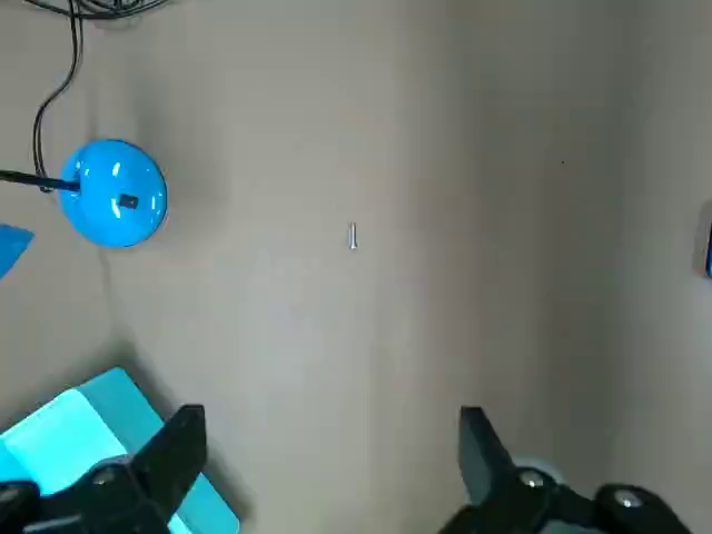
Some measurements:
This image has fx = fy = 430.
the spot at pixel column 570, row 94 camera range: 22 inches
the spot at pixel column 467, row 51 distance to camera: 22 inches
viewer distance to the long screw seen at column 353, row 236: 23 inches
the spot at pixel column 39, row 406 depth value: 25 inches
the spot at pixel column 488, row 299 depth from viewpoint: 23 inches
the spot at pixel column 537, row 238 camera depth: 23 inches
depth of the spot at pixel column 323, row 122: 22 inches
